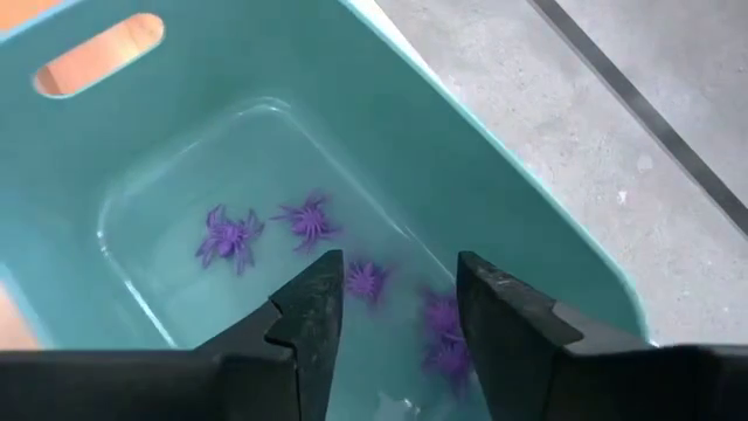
the purple spider at (229, 234) lateral offset from the fingertips (mm): left by 77
lateral move to align with the teal bin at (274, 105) (mm): left by 61
the purple spider at (229, 234) along-axis offset from the jaw tips (mm): 66
fingertip advance needed to reach the teal bin (mm): 106
